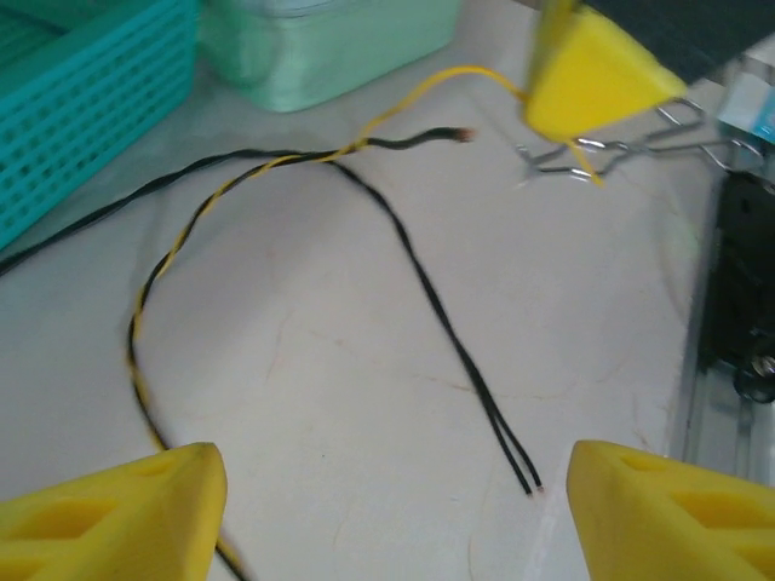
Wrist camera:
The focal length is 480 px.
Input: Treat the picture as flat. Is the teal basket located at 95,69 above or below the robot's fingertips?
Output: above
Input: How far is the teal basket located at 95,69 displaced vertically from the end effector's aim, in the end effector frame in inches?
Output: 2.7 up
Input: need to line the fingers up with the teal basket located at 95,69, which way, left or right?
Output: left
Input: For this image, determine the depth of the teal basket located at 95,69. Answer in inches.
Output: 9.5
